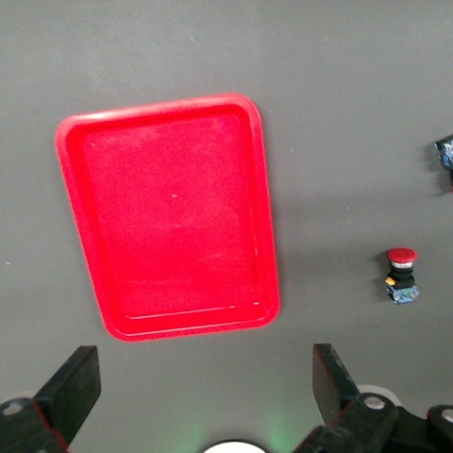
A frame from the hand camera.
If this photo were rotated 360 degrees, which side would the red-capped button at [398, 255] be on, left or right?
Right
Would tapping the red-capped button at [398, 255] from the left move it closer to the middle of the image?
No
